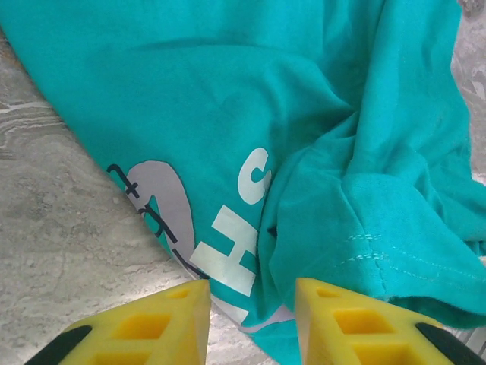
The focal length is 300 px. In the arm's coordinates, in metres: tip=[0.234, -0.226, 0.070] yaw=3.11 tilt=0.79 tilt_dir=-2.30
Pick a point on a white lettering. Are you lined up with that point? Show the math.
White lettering: at (237, 259)
Where the gripper would land if it went straight down: (210, 279)
Offset right in the image ≈ 0.012 m
Offset up in the image ≈ 0.007 m
Image right, in the arm's axes = (cos(yaw), sin(yaw)) = (cos(3.11), sin(3.11)) = (-1.000, 0.032)
Image up, in the arm's axes = (-sin(yaw), cos(yaw)) = (-0.032, -1.000)
Move = offset right * image right + offset up * image up = 0.012 * (-1.000, 0.032) + 0.007 * (-0.032, -1.000) = (-0.012, -0.007) m
New position = tip + move = (0.234, -0.226) + (-0.012, -0.007) = (0.222, -0.233) m
Distance to move = sqrt((-0.012)^2 + (-0.007)^2) = 0.014 m
Lined up (within 0.02 m)? 0.014 < 0.02, so yes
